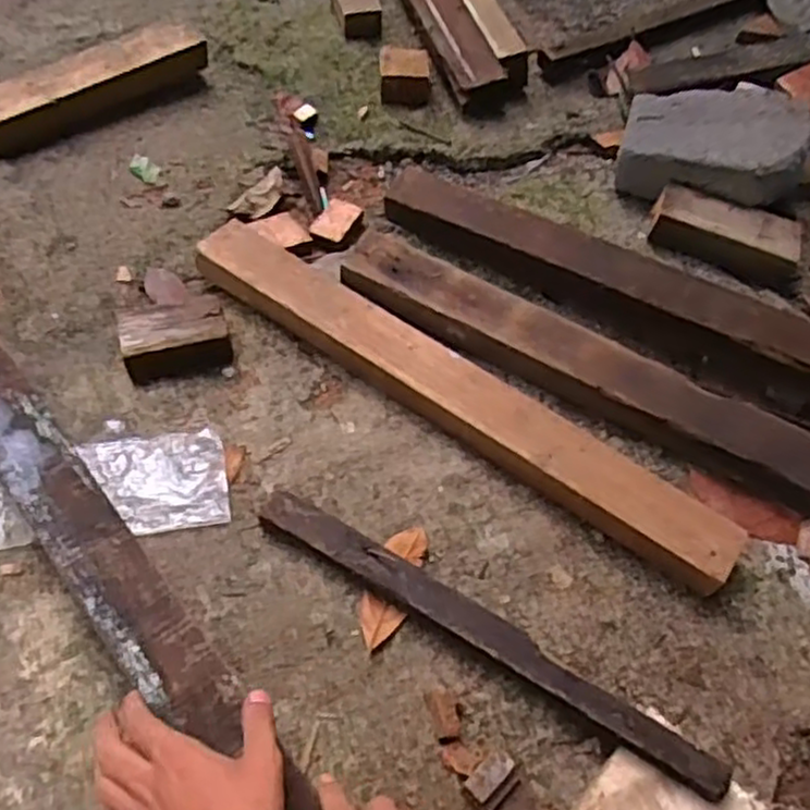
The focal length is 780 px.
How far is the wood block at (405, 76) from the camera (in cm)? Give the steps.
Edges: (409, 48), (409, 107)
Physical size ≈ 7.6 cm
Apparent size = 107 - 48 = 59 px
Depth = focal length × physical size / apparent size = 780 × 7.6 / 59 = 100.5 cm
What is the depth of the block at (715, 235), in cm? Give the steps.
Edges: (651, 213), (801, 258)
Physical size ≈ 17.4 cm
Apparent size = √((801 - 651)² + (258 - 213)²) = 157 px
Depth = focal length × physical size / apparent size = 780 × 17.4 / 157 = 86.4 cm
